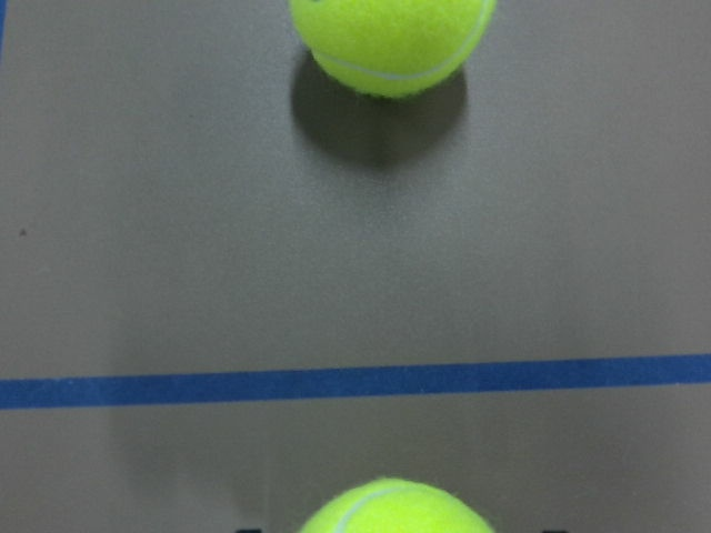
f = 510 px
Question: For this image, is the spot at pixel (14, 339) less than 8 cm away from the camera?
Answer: No

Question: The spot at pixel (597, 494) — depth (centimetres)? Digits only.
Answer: 17.6

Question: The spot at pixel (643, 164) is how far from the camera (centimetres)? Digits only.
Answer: 19.7

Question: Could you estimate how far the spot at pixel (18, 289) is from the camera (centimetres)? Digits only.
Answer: 18.5

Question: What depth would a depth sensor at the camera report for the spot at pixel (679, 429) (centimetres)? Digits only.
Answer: 18.1

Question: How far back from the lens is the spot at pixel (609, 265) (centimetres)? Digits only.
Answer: 19.0

